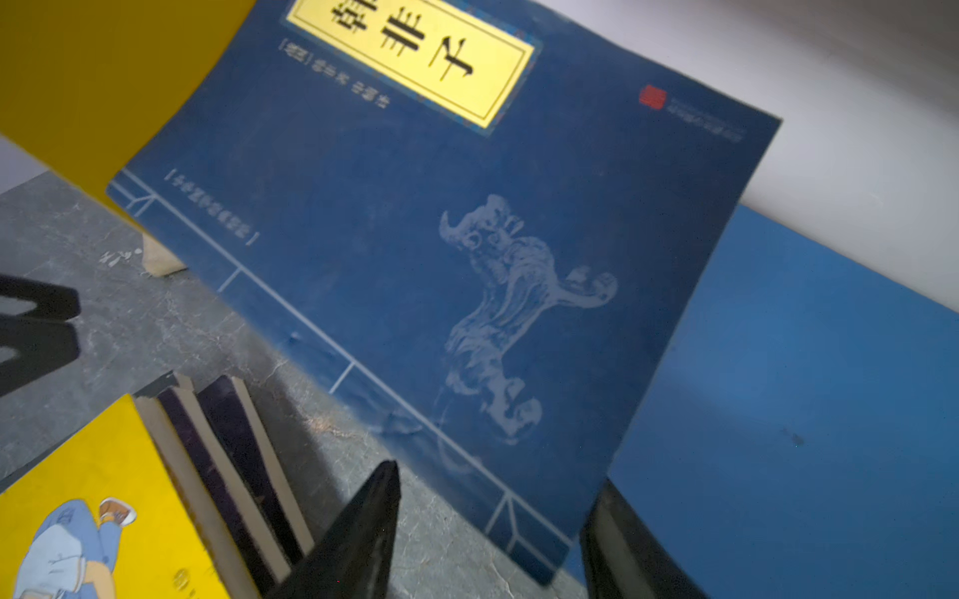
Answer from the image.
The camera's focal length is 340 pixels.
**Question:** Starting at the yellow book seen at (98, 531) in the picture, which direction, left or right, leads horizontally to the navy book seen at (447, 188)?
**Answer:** Right.

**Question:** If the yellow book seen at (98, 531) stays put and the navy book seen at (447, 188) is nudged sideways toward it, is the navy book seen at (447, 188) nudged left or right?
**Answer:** Left.

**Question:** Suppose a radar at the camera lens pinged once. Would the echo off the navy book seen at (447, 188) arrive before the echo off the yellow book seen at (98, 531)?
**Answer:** Yes.

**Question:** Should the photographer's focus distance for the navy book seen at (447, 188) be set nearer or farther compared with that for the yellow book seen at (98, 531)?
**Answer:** Nearer.

